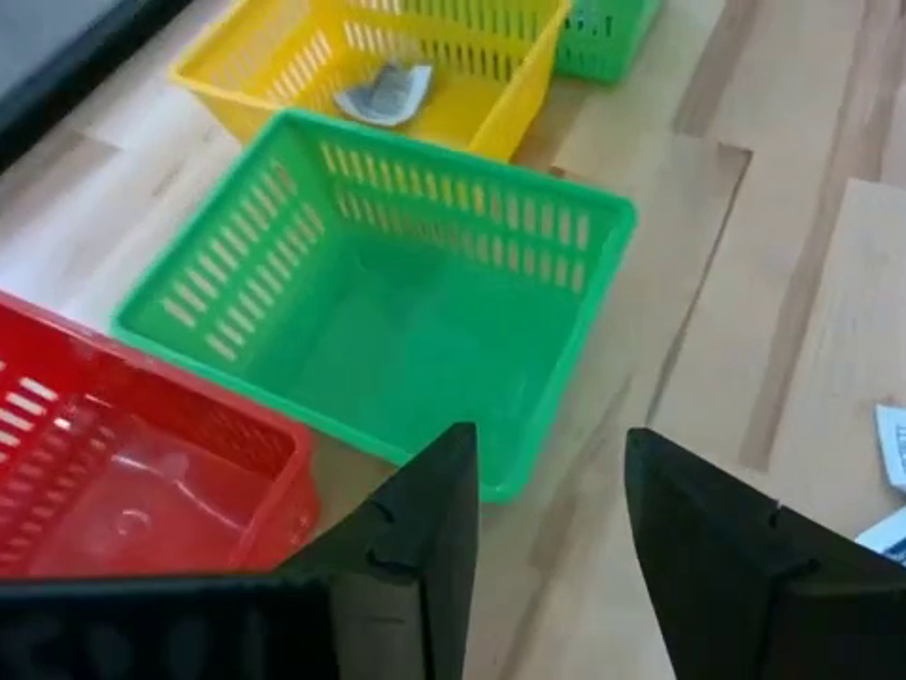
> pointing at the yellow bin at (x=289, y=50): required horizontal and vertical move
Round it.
14 centimetres left, 10 centimetres up.
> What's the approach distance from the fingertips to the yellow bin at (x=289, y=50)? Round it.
Approximately 31 centimetres.
